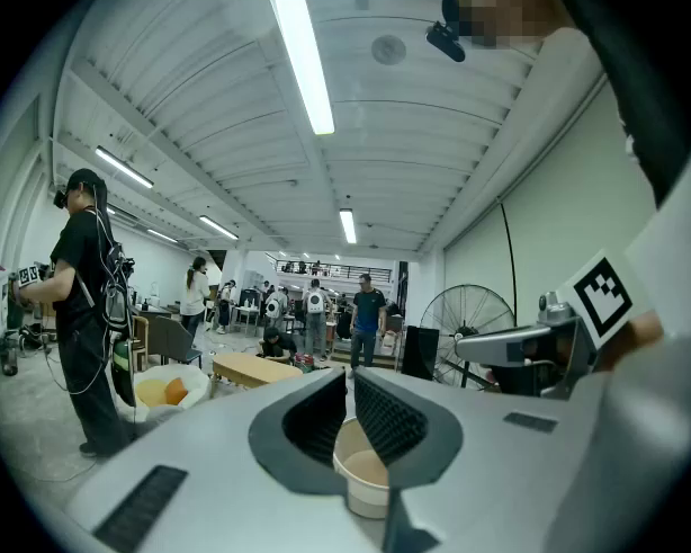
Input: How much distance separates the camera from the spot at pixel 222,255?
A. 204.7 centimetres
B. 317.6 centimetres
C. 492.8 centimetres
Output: C
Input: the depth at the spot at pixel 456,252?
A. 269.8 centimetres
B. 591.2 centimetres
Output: A
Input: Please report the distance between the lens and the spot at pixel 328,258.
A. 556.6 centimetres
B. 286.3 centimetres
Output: A
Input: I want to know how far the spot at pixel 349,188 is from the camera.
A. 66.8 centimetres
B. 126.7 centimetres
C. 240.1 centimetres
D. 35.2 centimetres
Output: C
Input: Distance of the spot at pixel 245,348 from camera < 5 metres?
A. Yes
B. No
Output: A
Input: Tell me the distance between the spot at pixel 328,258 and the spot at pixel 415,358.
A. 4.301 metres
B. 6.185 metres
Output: A
